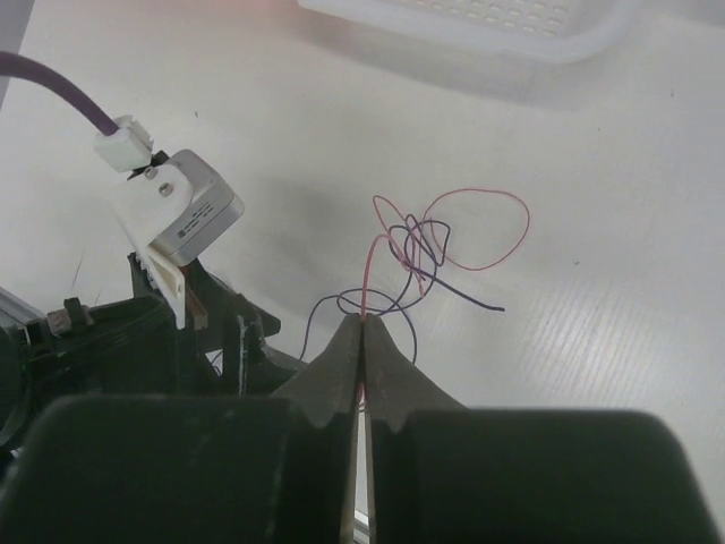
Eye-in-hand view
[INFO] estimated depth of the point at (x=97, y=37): 0.501 m
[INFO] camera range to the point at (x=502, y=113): 0.353 m
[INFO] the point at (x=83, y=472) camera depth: 0.030 m
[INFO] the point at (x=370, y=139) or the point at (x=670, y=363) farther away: the point at (x=370, y=139)
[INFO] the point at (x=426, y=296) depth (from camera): 0.365 m
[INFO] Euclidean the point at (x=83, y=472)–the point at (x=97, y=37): 0.621 m
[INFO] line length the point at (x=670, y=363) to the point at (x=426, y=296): 0.179 m
